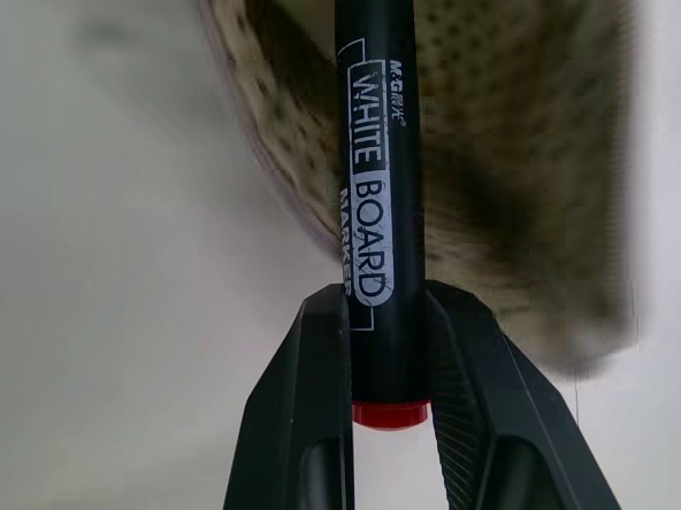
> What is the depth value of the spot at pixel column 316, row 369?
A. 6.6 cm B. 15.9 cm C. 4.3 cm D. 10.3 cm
A.
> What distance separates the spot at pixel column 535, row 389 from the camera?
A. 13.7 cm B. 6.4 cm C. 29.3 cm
B.
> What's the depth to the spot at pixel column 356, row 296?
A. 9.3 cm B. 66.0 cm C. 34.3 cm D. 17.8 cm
A.
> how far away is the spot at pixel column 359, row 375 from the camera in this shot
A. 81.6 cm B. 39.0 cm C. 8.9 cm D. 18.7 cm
C.
